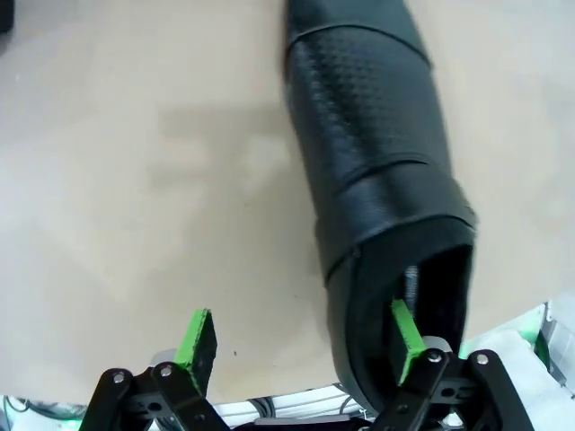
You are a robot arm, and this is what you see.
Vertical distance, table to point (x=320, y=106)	4.5 cm.
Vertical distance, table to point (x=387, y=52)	4.2 cm.
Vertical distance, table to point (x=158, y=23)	0.0 cm.
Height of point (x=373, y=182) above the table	7.7 cm.
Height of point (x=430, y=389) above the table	12.7 cm.
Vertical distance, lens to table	18.3 cm.
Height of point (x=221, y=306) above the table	0.0 cm.
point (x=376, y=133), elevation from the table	6.3 cm.
